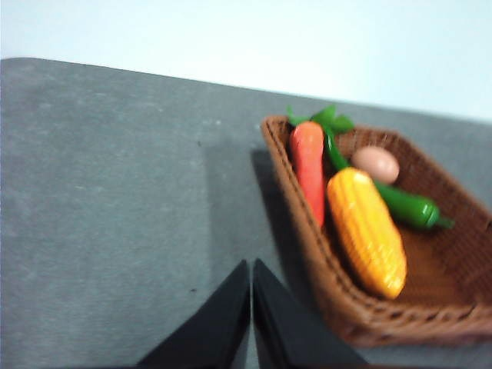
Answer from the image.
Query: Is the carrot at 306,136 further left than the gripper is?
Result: No.
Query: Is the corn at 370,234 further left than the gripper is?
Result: No.
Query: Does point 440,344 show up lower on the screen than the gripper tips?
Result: Yes.
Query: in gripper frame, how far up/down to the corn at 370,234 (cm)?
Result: down 6.4
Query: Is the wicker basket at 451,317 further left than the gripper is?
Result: No.
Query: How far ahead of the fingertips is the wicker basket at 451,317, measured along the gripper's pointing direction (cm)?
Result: 6.2
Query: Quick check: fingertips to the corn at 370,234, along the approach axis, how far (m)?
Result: 0.142
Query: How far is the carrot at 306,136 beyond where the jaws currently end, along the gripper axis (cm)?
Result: 28.1
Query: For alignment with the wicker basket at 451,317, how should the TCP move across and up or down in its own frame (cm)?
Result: right 11.7, then down 7.5
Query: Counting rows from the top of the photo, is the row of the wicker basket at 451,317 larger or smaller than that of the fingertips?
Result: Larger.
